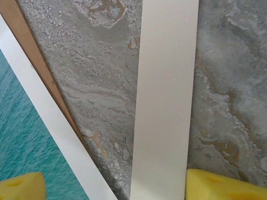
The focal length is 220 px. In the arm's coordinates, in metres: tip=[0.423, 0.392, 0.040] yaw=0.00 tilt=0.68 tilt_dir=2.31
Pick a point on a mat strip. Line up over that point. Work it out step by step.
Mat strip: at (166, 77)
Spot straight below the gripper: (129, 171)
Offset right in the picture ≈ 0.020 m
Offset up in the picture ≈ 0.045 m
Picture right, in the arm's axes = (cos(yaw), sin(yaw)) = (cos(0.00), sin(0.00)) = (1.000, 0.000)
Picture up, in the arm's axes = (-sin(yaw), cos(yaw)) = (0.000, 1.000)
Move = offset right × picture right + offset up × picture up = 0.020 × (1.000, 0.000) + 0.045 × (0.000, 1.000) = (0.020, 0.045) m
Target = tip + move = (0.423, 0.392) + (0.020, 0.045) = (0.443, 0.437) m
Distance to move = √(0.020² + 0.045²) = 0.049 m
Already lined up (within 0.02 m)? 0.049 ≥ 0.02, so no
